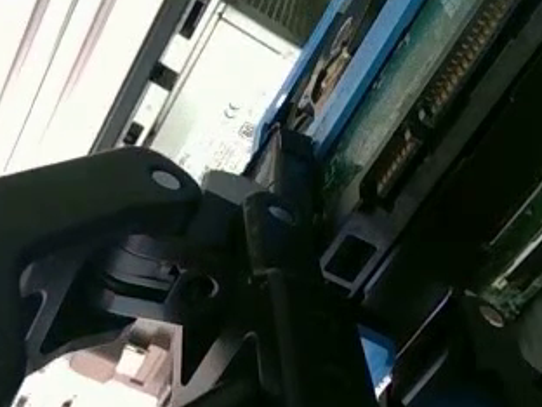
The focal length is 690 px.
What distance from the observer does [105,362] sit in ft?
1.520

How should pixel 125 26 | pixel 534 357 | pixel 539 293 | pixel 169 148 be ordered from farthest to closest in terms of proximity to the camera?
pixel 539 293 → pixel 534 357 → pixel 169 148 → pixel 125 26

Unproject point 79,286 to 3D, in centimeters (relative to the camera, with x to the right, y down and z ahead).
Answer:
(-2.9, 1.3, 10.7)

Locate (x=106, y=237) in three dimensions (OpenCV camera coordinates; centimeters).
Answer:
(-2.4, 0.5, 10.1)

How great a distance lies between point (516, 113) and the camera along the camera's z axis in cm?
11.8

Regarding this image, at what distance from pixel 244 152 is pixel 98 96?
0.256 ft

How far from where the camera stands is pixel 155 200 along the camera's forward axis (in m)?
0.110

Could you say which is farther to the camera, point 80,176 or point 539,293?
point 539,293

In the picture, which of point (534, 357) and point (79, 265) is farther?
point (534, 357)

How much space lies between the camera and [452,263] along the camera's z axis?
0.434 ft

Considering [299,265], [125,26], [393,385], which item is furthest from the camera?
[125,26]

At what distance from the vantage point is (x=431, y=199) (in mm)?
126

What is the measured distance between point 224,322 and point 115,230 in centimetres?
2.3

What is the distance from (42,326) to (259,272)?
3.2 centimetres

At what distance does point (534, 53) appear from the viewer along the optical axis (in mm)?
113

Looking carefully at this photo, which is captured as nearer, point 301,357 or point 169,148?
point 301,357

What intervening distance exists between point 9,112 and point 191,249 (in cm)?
47.3

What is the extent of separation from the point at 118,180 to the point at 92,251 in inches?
0.56

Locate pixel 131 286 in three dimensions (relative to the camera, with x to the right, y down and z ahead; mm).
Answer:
(-22, 13, 112)

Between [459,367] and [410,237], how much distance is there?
0.027m

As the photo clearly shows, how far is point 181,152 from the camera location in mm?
369

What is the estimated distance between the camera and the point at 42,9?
19.75 inches

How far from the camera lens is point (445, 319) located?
12.9 cm
